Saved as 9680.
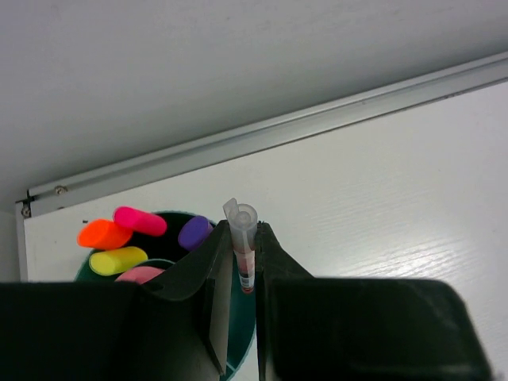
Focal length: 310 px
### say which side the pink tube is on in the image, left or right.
left

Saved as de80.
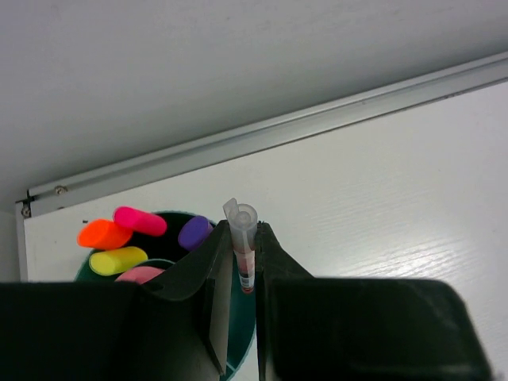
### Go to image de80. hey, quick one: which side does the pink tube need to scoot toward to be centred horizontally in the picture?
right

